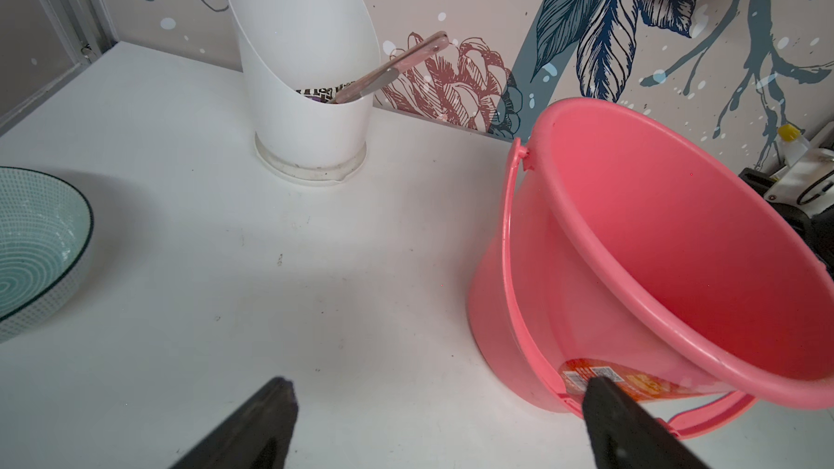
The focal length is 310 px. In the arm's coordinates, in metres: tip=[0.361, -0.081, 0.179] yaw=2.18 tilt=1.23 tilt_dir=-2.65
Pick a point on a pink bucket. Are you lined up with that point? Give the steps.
Pink bucket: at (606, 279)
Going straight down, the gripper lands at: (362, 462)
Gap right in the image: about 0.074 m
Gap up in the image: about 0.046 m
Image right, in the arm's axes = (cos(yaw), sin(yaw)) = (cos(2.18), sin(2.18)) = (-0.572, 0.820)
Image up, in the arm's axes = (-sin(yaw), cos(yaw)) = (-0.820, -0.572)
Move = gap right * image right + gap up * image up = 0.074 * (-0.572, 0.820) + 0.046 * (-0.820, -0.572) = (-0.080, 0.034) m
Goal = tip + move = (0.361, -0.081) + (-0.080, 0.034) = (0.281, -0.047) m
Distance to move = sqrt((-0.080)^2 + 0.034^2) = 0.087 m
Lined up (within 0.02 m)? 0.087 >= 0.02, so no
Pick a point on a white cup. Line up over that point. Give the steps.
White cup: at (308, 42)
Going straight down, the gripper lands at: (362, 462)
Gap right in the image: about -0.118 m
Gap up in the image: about 0.298 m
Image right, in the arm's axes = (cos(yaw), sin(yaw)) = (cos(2.18), sin(2.18)) = (-0.572, 0.820)
Image up, in the arm's axes = (-sin(yaw), cos(yaw)) = (-0.820, -0.572)
Move = gap right * image right + gap up * image up = -0.118 * (-0.572, 0.820) + 0.298 * (-0.820, -0.572) = (-0.177, -0.267) m
Goal = tip + move = (0.361, -0.081) + (-0.177, -0.267) = (0.184, -0.348) m
Distance to move = sqrt((-0.177)^2 + (-0.267)^2) = 0.320 m
Already lined up (within 0.02 m)? 0.320 >= 0.02, so no
